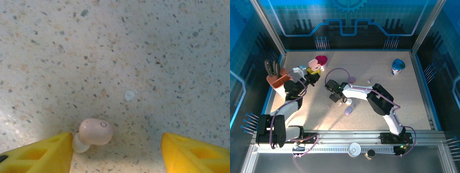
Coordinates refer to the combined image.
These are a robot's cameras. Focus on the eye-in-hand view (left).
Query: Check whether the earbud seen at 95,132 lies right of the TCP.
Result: no
